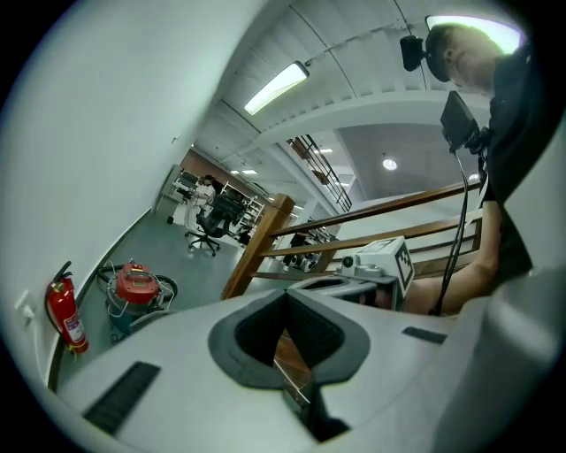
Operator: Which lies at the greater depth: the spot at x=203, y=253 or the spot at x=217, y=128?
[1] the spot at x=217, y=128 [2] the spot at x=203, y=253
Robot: [1] the spot at x=217, y=128
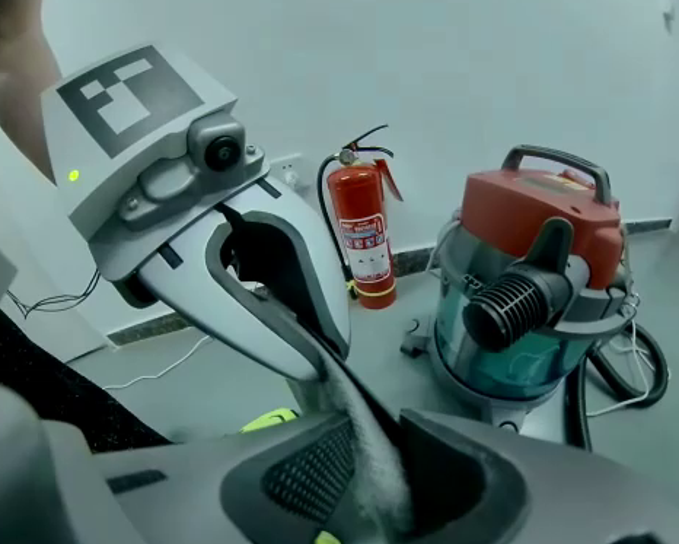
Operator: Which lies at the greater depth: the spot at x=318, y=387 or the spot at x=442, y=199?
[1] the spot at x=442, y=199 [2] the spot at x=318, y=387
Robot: [1] the spot at x=442, y=199
